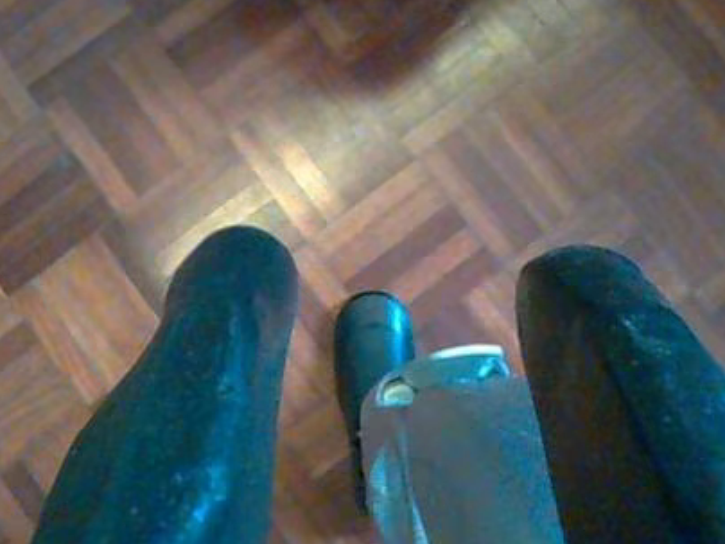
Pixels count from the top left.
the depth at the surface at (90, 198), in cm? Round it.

Somewhere near 67 cm.

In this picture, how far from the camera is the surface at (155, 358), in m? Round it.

The surface at (155, 358) sits about 0.07 m away.

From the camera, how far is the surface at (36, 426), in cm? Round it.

Roughly 66 cm from the viewpoint.

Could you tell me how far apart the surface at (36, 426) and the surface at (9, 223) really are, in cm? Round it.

I get 19 cm.

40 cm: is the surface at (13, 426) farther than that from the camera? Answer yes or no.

Yes

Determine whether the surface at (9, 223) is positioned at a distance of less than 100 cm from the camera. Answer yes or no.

Yes

